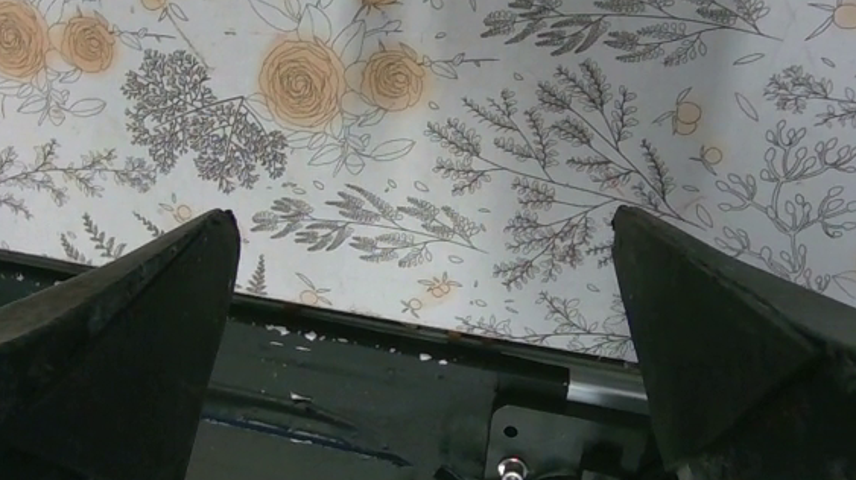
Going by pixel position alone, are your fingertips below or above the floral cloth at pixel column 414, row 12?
below

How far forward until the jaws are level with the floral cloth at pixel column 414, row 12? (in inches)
5.2

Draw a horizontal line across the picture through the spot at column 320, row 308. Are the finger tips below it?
no

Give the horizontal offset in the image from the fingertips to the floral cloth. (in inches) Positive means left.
0.2

